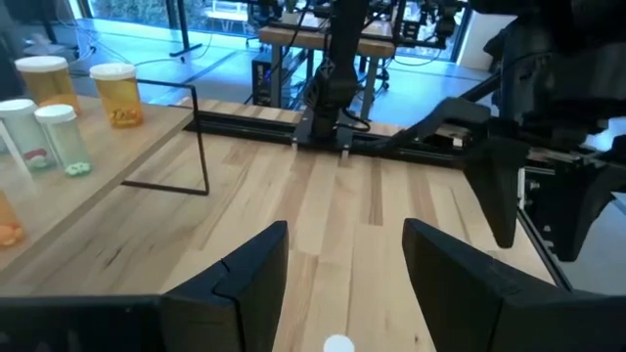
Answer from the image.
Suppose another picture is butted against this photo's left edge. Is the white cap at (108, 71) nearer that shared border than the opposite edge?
Yes.
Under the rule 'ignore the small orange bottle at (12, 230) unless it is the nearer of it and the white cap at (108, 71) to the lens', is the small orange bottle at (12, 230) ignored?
No.
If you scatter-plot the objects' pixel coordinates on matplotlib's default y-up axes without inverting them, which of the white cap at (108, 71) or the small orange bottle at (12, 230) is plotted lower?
The white cap.
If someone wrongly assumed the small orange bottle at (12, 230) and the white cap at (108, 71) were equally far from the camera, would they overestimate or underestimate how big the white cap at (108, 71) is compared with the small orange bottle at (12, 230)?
Underestimate.
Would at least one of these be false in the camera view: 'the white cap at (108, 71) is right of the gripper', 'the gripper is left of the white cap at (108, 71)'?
Yes.
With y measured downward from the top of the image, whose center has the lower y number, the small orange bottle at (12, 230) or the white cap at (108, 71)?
The white cap.
